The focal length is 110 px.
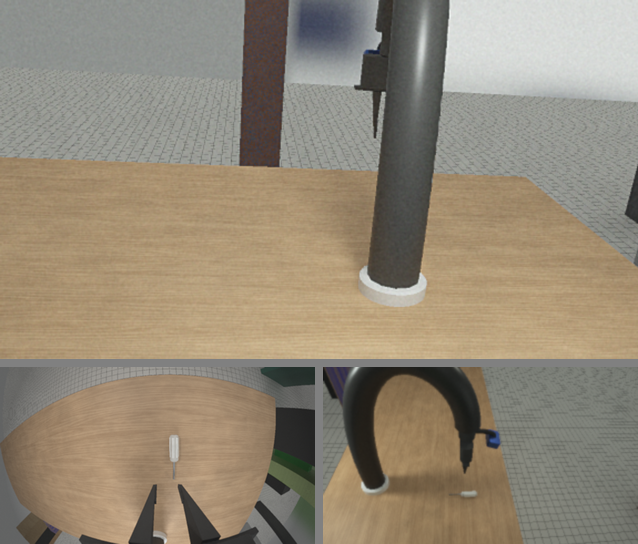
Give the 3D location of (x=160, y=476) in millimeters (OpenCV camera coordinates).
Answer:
(8, 49, 262)

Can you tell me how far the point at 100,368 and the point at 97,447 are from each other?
0.977 metres

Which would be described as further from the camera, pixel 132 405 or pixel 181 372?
pixel 181 372

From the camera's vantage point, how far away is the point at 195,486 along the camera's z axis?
10.57 inches

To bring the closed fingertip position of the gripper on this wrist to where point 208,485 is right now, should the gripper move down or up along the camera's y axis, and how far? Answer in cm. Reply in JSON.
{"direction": "down", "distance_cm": 4.3}

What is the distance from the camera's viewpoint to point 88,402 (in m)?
0.211

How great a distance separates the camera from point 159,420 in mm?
224

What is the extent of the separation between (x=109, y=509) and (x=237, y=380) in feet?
4.321

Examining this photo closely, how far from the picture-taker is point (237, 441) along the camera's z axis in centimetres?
23.0

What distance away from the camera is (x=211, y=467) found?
252 millimetres

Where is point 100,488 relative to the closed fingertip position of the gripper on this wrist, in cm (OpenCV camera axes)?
(-17.2, 5.5, 14.8)

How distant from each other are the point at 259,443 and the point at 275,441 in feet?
2.237

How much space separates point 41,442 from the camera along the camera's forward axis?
0.800ft

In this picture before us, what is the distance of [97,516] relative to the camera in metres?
0.321

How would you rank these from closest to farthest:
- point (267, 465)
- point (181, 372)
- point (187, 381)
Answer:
point (187, 381) < point (267, 465) < point (181, 372)

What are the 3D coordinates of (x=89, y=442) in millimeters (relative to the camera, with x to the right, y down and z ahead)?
(-166, -33, 241)

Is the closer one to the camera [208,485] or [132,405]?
[132,405]

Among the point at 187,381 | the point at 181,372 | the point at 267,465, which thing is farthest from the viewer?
the point at 181,372

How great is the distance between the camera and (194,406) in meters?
0.212

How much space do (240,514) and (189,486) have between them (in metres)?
0.287

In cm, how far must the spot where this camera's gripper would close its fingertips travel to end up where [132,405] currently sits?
17.6

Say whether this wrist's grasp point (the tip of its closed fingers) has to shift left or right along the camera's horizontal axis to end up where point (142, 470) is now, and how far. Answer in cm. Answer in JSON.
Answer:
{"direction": "left", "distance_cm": 4.7}

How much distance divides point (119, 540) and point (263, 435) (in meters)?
0.648

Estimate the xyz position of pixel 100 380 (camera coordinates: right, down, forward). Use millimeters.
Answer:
(-507, -668, 748)

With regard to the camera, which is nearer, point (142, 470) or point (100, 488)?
point (142, 470)

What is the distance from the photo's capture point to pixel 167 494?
0.278m

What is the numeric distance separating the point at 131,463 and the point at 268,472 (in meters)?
1.411
